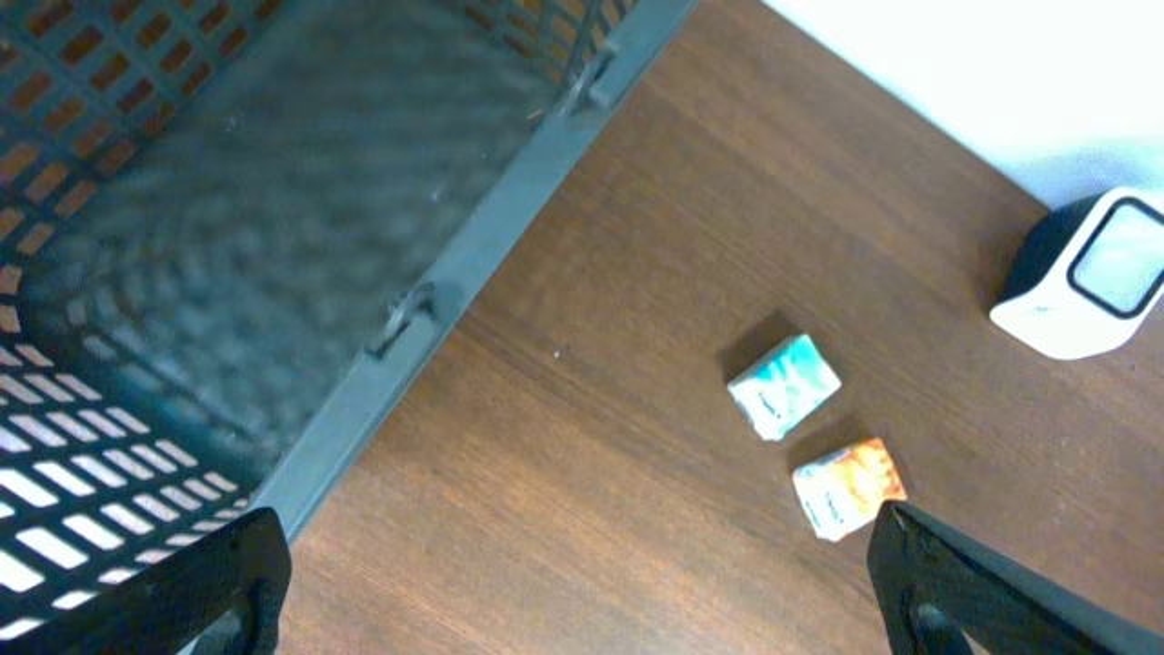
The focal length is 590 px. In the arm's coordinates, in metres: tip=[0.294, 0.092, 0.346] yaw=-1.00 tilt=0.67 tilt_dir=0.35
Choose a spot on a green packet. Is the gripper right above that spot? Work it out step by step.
Green packet: pixel (790, 381)
Going straight down, the gripper lands at: (500, 462)
Error right in the image ≈ 0.220 m
Error up in the image ≈ 0.065 m
Image right, in the arm's axes = (cos(yaw), sin(yaw)) = (cos(-1.00), sin(-1.00)) = (0.540, -0.841)
Image up, in the arm's axes = (-sin(yaw), cos(yaw)) = (0.841, 0.540)
Move = error right × image right + error up × image up = 0.220 × (0.540, -0.841) + 0.065 × (0.841, 0.540) = (0.173, -0.150) m
Target = tip + move = (0.294, 0.092) + (0.173, -0.150) = (0.467, -0.058) m
Length of the move = √(0.173² + (-0.150)²) = 0.229 m
Lined up (within 0.02 m)? 0.229 ≥ 0.02, so no
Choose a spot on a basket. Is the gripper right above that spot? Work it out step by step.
Basket: pixel (240, 284)
Going straight down, the gripper lands at: (500, 462)
Error right in the image ≈ -0.185 m
Error up in the image ≈ 0.120 m
Image right, in the arm's axes = (cos(yaw), sin(yaw)) = (cos(-1.00), sin(-1.00)) = (0.540, -0.841)
Image up, in the arm's axes = (-sin(yaw), cos(yaw)) = (0.841, 0.540)
Move = error right × image right + error up × image up = -0.185 × (0.540, -0.841) + 0.120 × (0.841, 0.540) = (0.001, 0.220) m
Target = tip + move = (0.294, 0.092) + (0.001, 0.220) = (0.295, 0.312) m
Length of the move = √(0.001² + 0.220²) = 0.220 m
Lined up (within 0.02 m)? 0.220 ≥ 0.02, so no
